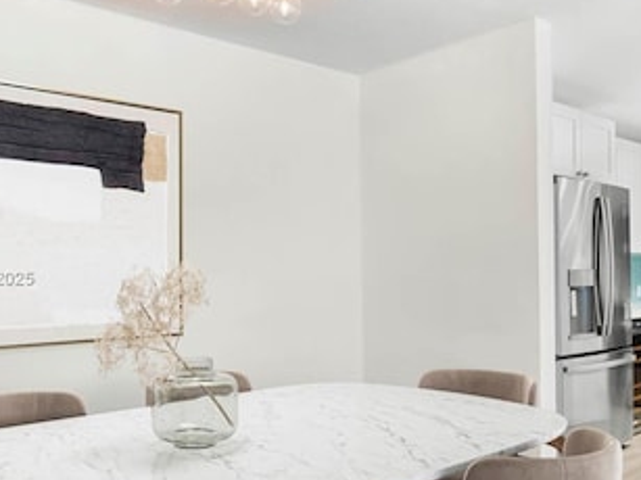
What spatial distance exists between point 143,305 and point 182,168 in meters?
1.98

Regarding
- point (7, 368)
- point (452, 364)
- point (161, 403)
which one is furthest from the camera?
point (452, 364)

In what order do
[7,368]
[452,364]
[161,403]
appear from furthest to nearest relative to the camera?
[452,364]
[7,368]
[161,403]

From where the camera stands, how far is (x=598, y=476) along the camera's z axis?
1.50m

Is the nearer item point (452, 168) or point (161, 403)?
point (161, 403)

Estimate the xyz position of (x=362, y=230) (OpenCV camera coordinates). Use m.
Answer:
(0.28, -0.06, 4.51)

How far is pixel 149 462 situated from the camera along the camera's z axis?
1.72 metres

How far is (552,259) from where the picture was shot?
139 inches

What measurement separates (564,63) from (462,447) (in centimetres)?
306

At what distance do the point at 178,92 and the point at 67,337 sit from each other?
134cm

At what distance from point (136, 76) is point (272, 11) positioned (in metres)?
0.97

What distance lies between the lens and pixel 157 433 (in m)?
1.83

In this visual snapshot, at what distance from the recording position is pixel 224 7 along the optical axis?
3.51 meters

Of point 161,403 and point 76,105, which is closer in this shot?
point 161,403

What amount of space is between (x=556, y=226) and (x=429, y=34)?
1325mm

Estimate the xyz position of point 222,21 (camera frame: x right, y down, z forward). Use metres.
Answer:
(-0.47, -1.08, 3.69)

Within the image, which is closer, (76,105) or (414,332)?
(76,105)

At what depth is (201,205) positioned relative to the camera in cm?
382

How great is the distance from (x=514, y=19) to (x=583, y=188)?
4.23 feet

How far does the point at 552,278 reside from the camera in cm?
354

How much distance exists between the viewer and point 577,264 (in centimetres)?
410

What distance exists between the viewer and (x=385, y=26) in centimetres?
362

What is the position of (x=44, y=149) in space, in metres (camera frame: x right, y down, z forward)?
(-1.19, -0.39, 3.37)
